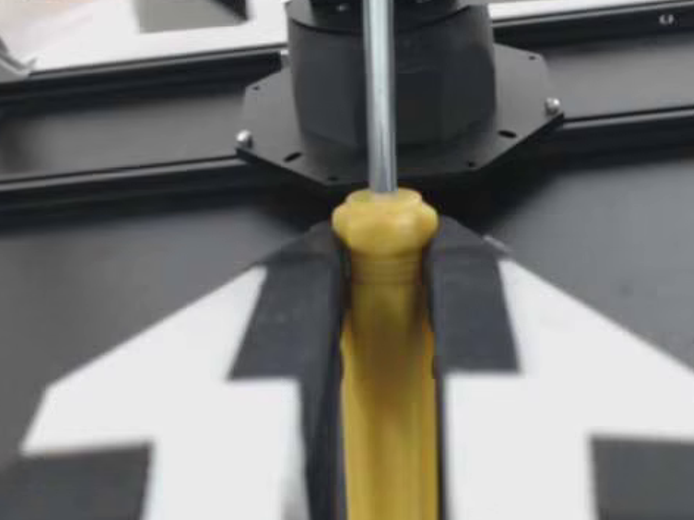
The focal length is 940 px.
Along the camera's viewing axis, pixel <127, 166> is 59.4 centimeters out.
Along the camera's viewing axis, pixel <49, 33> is 76.3 centimeters out.
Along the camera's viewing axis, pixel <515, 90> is 59.5 centimeters out.
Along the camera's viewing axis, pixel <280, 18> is 77.8 centimeters out.
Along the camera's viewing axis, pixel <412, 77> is 52.5 centimeters out.
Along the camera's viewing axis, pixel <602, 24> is 72.1 centimeters out.
